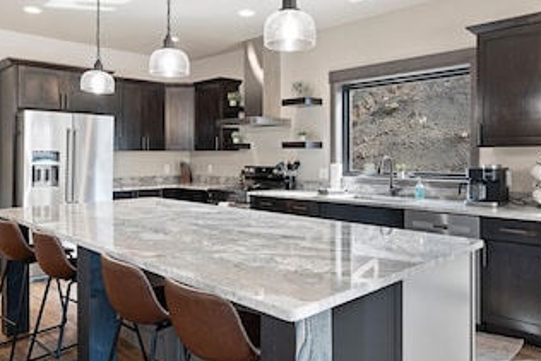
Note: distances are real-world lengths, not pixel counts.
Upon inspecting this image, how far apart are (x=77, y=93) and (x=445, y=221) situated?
13.8 feet

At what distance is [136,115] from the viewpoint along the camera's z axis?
6400 millimetres

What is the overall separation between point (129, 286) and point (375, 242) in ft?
3.46

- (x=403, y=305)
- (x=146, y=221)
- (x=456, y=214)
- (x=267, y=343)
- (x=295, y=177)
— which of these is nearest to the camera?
(x=267, y=343)

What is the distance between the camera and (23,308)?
3.49 metres

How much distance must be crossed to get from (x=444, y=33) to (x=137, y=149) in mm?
3991

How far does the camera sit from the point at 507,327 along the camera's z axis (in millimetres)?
3385

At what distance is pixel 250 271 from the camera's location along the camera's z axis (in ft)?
5.72

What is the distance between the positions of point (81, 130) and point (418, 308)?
15.3 feet

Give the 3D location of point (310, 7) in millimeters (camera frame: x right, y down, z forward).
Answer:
(387, -1622, 4545)

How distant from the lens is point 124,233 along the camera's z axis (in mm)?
2542

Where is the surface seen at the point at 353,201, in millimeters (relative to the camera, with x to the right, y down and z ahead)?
(725, 170, 4222)

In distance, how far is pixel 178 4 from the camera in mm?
4597

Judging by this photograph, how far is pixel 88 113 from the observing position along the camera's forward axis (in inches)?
229

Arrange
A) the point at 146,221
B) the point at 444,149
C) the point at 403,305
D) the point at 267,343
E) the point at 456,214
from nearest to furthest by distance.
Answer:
the point at 267,343 → the point at 403,305 → the point at 146,221 → the point at 456,214 → the point at 444,149

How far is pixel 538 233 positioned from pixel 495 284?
486mm

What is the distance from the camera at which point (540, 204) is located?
353cm

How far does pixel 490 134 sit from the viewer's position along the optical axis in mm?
3645

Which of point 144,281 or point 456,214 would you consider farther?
point 456,214

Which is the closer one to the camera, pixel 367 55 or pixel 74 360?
pixel 74 360

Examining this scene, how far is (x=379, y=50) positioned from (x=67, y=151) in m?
3.45

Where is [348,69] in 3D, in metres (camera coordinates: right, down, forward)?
(0.82, -1.16, 5.02)

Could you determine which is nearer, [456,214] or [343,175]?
[456,214]
